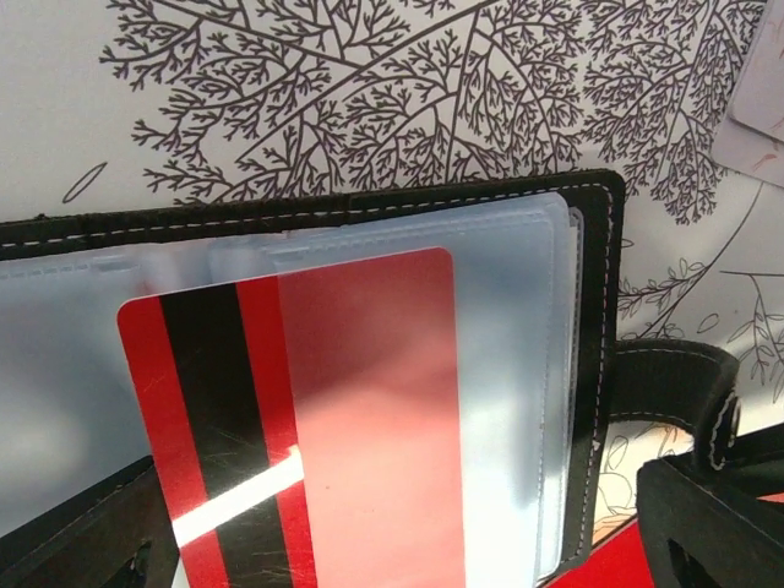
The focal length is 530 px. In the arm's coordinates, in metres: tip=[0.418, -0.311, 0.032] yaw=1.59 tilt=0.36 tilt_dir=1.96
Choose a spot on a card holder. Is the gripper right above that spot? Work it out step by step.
Card holder: at (173, 260)
Going straight down, the gripper lands at: (398, 456)
Offset right in the picture ≈ -0.035 m
Offset up in the picture ≈ 0.042 m
Picture right, in the arm's axes = (cos(yaw), sin(yaw)) = (cos(1.59), sin(1.59)) = (-0.019, 1.000)
Picture up, in the arm's axes = (-sin(yaw), cos(yaw)) = (-1.000, -0.019)
Move = offset right × picture right + offset up × picture up = -0.035 × (-0.019, 1.000) + 0.042 × (-1.000, -0.019) = (-0.041, -0.036) m
Target = tip + move = (0.418, -0.311) + (-0.041, -0.036) = (0.377, -0.347) m
Distance to move = √((-0.041)² + (-0.036)²) = 0.055 m
Lined up (within 0.02 m)? 0.055 ≥ 0.02, so no
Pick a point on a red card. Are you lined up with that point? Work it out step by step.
Red card: at (295, 374)
Going straight down, the gripper lands at: (398, 456)
Offset right in the picture ≈ -0.018 m
Offset up in the picture ≈ 0.021 m
Picture right, in the arm's axes = (cos(yaw), sin(yaw)) = (cos(1.59), sin(1.59)) = (-0.019, 1.000)
Picture up, in the arm's axes = (-sin(yaw), cos(yaw)) = (-1.000, -0.019)
Move = offset right × picture right + offset up × picture up = -0.018 × (-0.019, 1.000) + 0.021 × (-1.000, -0.019) = (-0.021, -0.018) m
Target = tip + move = (0.418, -0.311) + (-0.021, -0.018) = (0.397, -0.329) m
Distance to move = √((-0.021)² + (-0.018)²) = 0.028 m
Lined up (within 0.02 m)? 0.028 ≥ 0.02, so no
